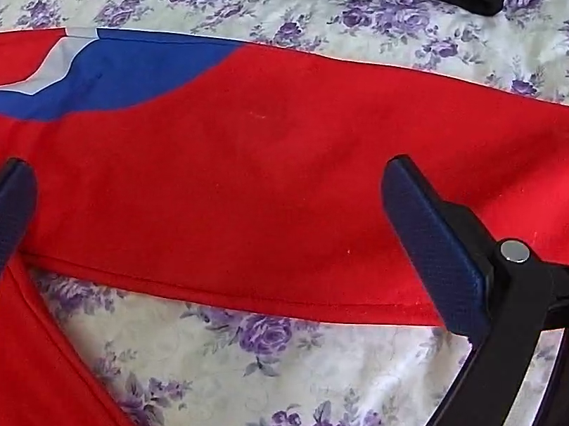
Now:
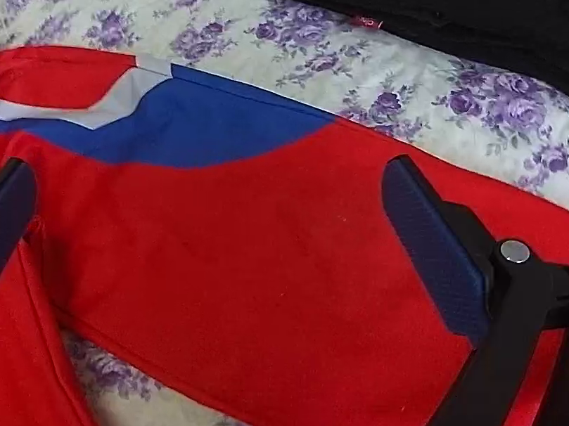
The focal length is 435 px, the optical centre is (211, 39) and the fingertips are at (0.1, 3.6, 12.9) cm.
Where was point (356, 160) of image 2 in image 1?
[267, 73]
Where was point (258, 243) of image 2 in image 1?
[190, 153]
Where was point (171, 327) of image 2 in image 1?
[123, 237]
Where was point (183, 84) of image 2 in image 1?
[109, 42]
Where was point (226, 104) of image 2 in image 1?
[148, 51]
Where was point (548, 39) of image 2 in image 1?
out of view
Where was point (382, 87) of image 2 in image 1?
[283, 19]
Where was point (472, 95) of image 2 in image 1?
[362, 12]
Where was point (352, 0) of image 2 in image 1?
out of view
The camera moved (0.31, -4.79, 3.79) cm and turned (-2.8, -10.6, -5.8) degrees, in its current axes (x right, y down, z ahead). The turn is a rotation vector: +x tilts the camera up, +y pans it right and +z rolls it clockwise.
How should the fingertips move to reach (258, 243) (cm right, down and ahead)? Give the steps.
Same point in image 1: (190, 153)
Lens distortion: too large to triangulate
Depth ~ 19.1 cm
Right of the camera ~ 2.3 cm
Down from the camera ~ 9.8 cm
Offset = (right, down, depth) - fingertips = (2.3, 9.8, 19.1) - (0.1, 3.6, 12.9) = (2.2, 6.2, 6.2) cm
Would the fingertips close on that exact spot? no
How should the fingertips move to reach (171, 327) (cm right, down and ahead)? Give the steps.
Same point in image 1: (123, 237)
Lens distortion: too large to triangulate
Depth ~ 16.9 cm
Right of the camera ~ -1.9 cm
Down from the camera ~ 13.4 cm
Offset = (right, down, depth) - fingertips = (-1.9, 13.4, 16.9) - (0.1, 3.6, 12.9) = (-2.0, 9.8, 4.0) cm
Would the fingertips close on that exact spot? no
